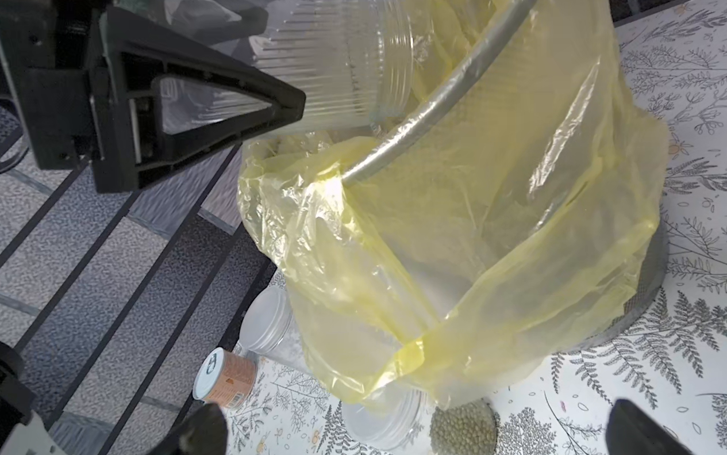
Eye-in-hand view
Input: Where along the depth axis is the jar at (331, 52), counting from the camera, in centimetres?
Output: 18.9 cm
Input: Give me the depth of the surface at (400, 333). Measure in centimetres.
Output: 19.3 cm
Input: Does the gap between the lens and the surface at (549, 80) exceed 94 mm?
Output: yes
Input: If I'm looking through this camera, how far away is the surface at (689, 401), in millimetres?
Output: 248 mm
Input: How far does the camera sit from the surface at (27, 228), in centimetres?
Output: 65.9 cm
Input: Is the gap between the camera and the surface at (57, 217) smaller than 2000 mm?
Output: yes
